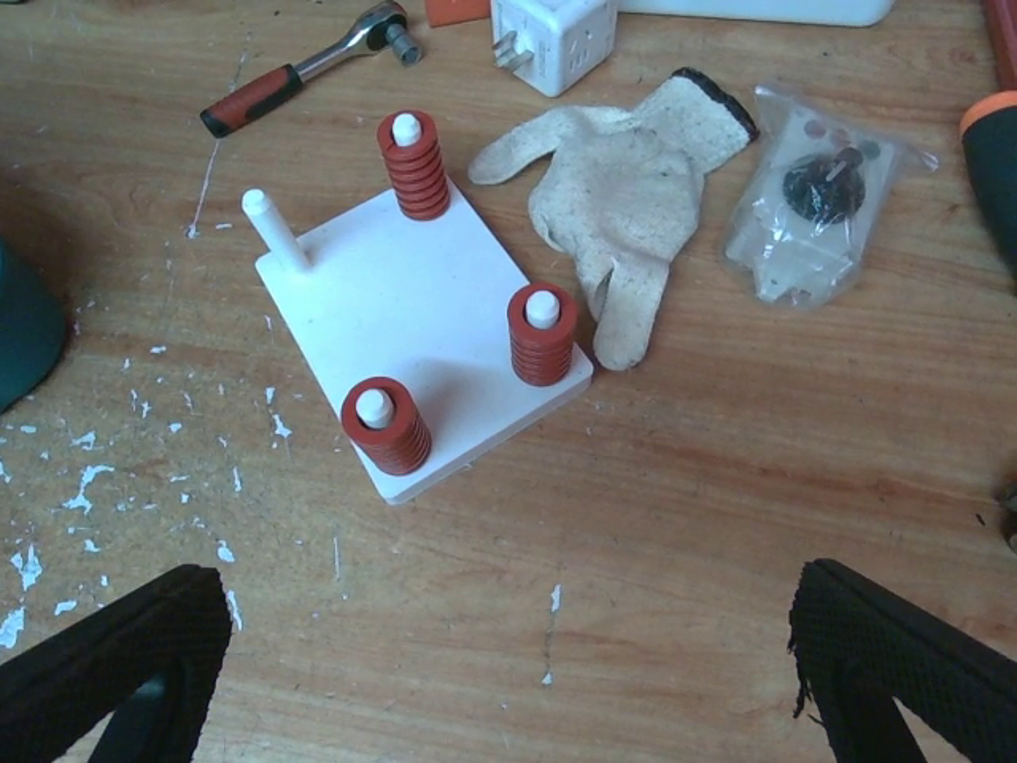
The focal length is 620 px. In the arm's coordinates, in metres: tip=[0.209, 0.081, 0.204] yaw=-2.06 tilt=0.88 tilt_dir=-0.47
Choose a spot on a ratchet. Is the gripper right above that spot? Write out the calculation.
Ratchet: at (304, 67)
Where the gripper would land: (525, 626)
Error right in the picture ≈ -0.141 m
Error up in the picture ≈ 0.334 m
Picture right, in the arm's axes = (cos(yaw), sin(yaw)) = (cos(-2.06), sin(-2.06)) = (-0.470, -0.883)
Picture up, in the arm's axes = (-sin(yaw), cos(yaw)) = (0.883, -0.470)
Move = error right × picture right + error up × picture up = -0.141 × (-0.470, -0.883) + 0.334 × (0.883, -0.470) = (0.361, -0.032) m
Target = tip + move = (0.209, 0.081) + (0.361, -0.032) = (0.570, 0.049) m
Distance to move = √(0.361² + (-0.032)²) = 0.362 m
Lined up (within 0.02 m)? 0.362 ≥ 0.02, so no
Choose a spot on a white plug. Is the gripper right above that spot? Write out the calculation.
White plug: at (549, 38)
Where the gripper would land: (525, 626)
Error right in the picture ≈ 0.017 m
Error up in the picture ≈ 0.314 m
Picture right, in the arm's axes = (cos(yaw), sin(yaw)) = (cos(-2.06), sin(-2.06)) = (-0.470, -0.883)
Picture up, in the arm's axes = (-sin(yaw), cos(yaw)) = (0.883, -0.470)
Move = error right × picture right + error up × picture up = 0.017 × (-0.470, -0.883) + 0.314 × (0.883, -0.470) = (0.269, -0.163) m
Target = tip + move = (0.209, 0.081) + (0.269, -0.163) = (0.478, -0.082) m
Distance to move = √(0.269² + (-0.163)²) = 0.315 m
Lined up (within 0.02 m)? 0.315 ≥ 0.02, so no
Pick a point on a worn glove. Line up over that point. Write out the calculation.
Worn glove: at (636, 177)
Where the gripper would land: (525, 626)
Error right in the picture ≈ 0.064 m
Error up in the picture ≈ 0.233 m
Picture right, in the arm's axes = (cos(yaw), sin(yaw)) = (cos(-2.06), sin(-2.06)) = (-0.470, -0.883)
Picture up, in the arm's axes = (-sin(yaw), cos(yaw)) = (0.883, -0.470)
Move = error right × picture right + error up × picture up = 0.064 × (-0.470, -0.883) + 0.233 × (0.883, -0.470) = (0.176, -0.166) m
Target = tip + move = (0.209, 0.081) + (0.176, -0.166) = (0.385, -0.085) m
Distance to move = √(0.176² + (-0.166)²) = 0.242 m
Lined up to begin with (within 0.02 m)? 0.242 ≥ 0.02, so no
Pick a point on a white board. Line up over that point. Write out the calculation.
White board: at (406, 304)
Where the gripper would land: (525, 626)
Error right in the picture ≈ -0.061 m
Error up in the picture ≈ 0.158 m
Picture right, in the arm's axes = (cos(yaw), sin(yaw)) = (cos(-2.06), sin(-2.06)) = (-0.470, -0.883)
Picture up, in the arm's axes = (-sin(yaw), cos(yaw)) = (0.883, -0.470)
Move = error right × picture right + error up × picture up = -0.061 × (-0.470, -0.883) + 0.158 × (0.883, -0.470) = (0.168, -0.020) m
Target = tip + move = (0.209, 0.081) + (0.168, -0.020) = (0.377, 0.061) m
Distance to move = √(0.168² + (-0.020)²) = 0.169 m
Lined up to begin with (within 0.02 m)? 0.169 ≥ 0.02, so no
